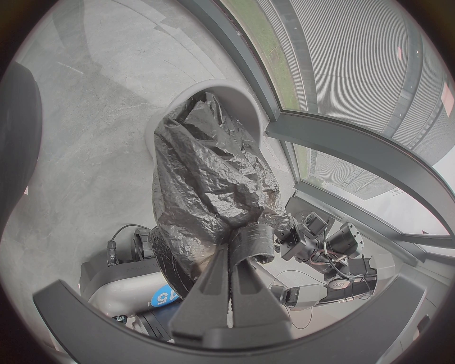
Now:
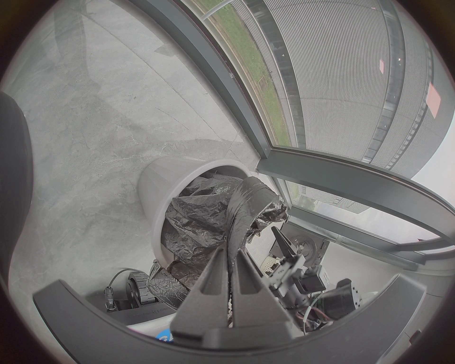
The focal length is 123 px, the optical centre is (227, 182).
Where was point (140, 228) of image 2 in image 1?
[146, 179]
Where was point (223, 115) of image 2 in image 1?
[231, 71]
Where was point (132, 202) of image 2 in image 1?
[139, 151]
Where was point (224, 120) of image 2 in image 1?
[232, 77]
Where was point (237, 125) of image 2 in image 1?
[245, 83]
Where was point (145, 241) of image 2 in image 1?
[151, 194]
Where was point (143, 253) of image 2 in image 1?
[149, 207]
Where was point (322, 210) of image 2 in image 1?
[330, 186]
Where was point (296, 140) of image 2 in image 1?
[306, 103]
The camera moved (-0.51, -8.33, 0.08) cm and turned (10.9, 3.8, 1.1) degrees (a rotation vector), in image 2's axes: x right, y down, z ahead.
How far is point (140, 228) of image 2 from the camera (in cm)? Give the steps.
Match in image 1: (146, 179)
Lens distortion: too large to triangulate
Estimated depth ≈ 32.0 cm
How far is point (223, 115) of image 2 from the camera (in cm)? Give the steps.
Match in image 1: (231, 71)
Lens distortion: too large to triangulate
Estimated depth ≈ 42.6 cm
